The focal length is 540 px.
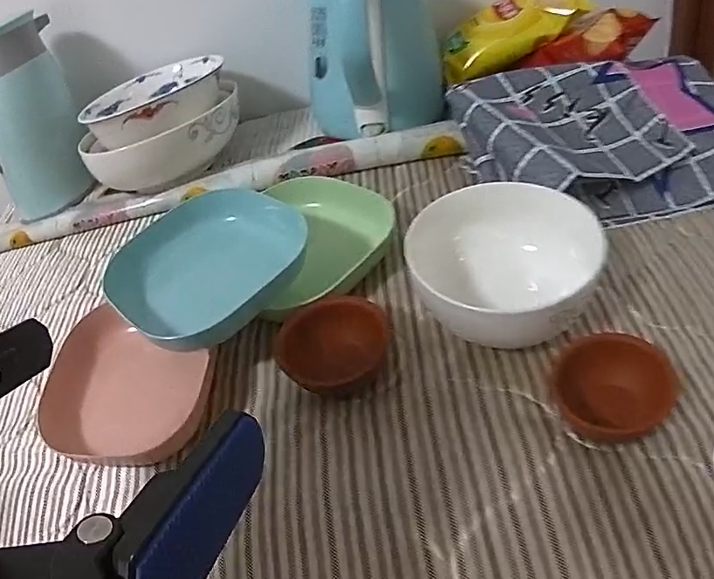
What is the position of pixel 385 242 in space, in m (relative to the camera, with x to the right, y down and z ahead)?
(0.020, -0.033, 0.382)

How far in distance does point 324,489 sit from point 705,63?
2.311 feet

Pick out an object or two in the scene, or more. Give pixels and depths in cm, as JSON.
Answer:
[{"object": "yellow snack packet", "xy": [523, 17], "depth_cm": 50.6}]

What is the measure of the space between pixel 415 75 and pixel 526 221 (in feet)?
0.767

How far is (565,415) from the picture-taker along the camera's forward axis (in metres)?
0.258

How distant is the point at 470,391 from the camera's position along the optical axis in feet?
1.019

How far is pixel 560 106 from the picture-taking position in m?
0.436

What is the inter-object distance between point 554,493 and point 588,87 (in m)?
0.362

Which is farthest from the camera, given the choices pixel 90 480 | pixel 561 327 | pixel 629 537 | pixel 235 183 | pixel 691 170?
pixel 235 183

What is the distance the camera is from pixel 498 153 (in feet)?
1.332

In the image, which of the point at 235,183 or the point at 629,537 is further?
the point at 235,183

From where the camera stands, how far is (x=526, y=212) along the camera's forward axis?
1.151ft

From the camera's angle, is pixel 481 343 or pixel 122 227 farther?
pixel 122 227

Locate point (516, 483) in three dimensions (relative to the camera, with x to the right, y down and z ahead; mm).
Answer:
(80, 103, 261)

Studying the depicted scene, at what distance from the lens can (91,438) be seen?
0.338m

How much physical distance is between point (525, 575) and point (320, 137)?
48.6cm

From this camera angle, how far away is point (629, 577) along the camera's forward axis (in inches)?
8.18

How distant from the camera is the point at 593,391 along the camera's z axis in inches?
11.09
